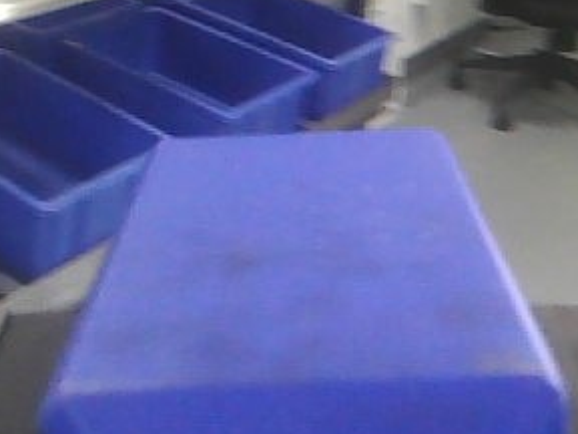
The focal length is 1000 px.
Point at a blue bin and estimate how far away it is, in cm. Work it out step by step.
Pixel: (308, 404)
Edge pixels: (55, 375), (558, 375)
Size in the image = 558 - 55 = 503 px
Physical size ~ 3.9 cm
Depth = focal length * physical size / size in the image = 1000 * 3.9 / 503 = 7.8 cm
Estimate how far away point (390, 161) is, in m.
0.113
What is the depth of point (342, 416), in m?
0.074
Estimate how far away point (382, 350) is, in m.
0.079
